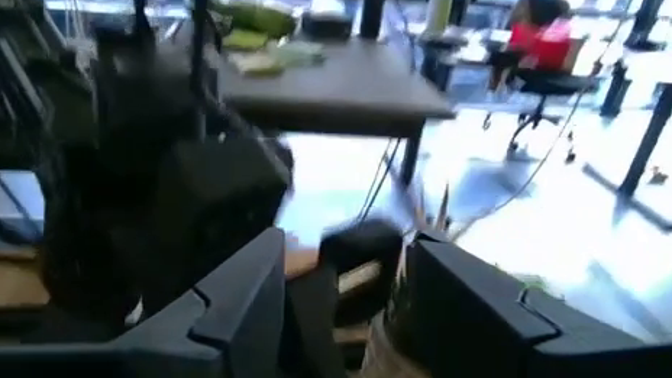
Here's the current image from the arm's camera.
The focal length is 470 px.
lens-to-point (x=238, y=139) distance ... 8 in
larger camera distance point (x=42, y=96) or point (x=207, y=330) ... point (x=42, y=96)
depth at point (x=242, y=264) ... 3 in
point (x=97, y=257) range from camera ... 12 in
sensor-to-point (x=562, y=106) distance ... 143 in
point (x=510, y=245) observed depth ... 87 in
